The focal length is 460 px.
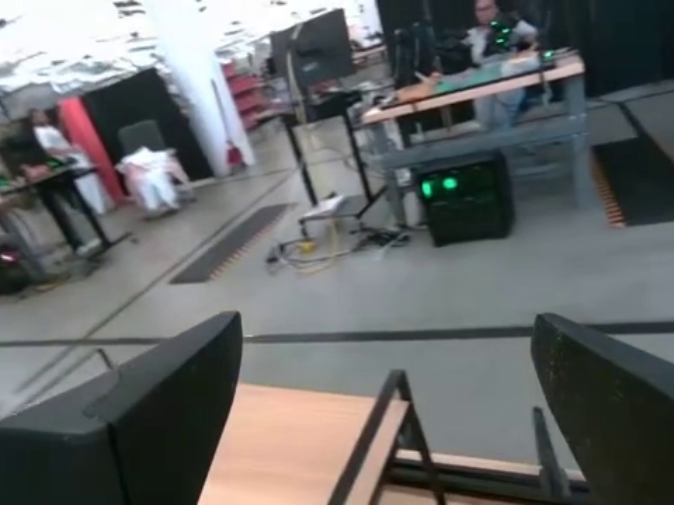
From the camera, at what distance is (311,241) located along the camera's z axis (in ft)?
11.016

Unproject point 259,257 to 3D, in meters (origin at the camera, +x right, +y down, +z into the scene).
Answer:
(-0.572, 0.038, 3.377)

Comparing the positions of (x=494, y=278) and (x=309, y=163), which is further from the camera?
(x=309, y=163)

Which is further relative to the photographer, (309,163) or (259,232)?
(309,163)

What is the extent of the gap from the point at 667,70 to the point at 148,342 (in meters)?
4.705

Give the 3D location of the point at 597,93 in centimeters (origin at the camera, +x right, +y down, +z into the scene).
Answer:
(240.7, -147.1, 412.1)

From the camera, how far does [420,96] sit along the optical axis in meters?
2.409

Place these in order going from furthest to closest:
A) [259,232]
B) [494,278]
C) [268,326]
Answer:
[259,232] > [268,326] > [494,278]

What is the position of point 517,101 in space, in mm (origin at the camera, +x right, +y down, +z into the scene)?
(1033, -863, 2573)

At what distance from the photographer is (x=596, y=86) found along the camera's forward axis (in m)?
4.116

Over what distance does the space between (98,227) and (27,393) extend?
2253 mm

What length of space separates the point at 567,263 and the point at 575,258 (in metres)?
0.045

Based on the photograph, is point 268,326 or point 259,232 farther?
point 259,232

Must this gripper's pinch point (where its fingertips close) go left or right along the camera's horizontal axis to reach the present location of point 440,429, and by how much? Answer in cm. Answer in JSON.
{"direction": "right", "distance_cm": 32.8}

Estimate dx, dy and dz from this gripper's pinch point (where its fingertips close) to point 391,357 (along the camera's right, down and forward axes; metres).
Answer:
(0.215, 0.420, 1.792)

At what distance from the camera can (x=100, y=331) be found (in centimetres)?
302.9

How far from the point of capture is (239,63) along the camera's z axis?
532.9cm

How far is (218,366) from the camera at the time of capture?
9.1 centimetres

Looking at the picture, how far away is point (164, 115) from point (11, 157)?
1.579 meters

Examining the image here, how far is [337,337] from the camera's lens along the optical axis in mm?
2150

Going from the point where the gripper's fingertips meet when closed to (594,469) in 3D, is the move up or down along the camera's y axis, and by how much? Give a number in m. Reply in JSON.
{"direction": "down", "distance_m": 0.021}

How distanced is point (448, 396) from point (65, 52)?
494.9 centimetres

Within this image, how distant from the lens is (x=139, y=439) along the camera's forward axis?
0.210 feet

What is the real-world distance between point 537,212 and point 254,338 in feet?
5.991

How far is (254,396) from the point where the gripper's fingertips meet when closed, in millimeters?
368

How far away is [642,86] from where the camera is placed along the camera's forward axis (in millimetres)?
4011

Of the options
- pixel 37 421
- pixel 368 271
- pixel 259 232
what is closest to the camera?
pixel 37 421
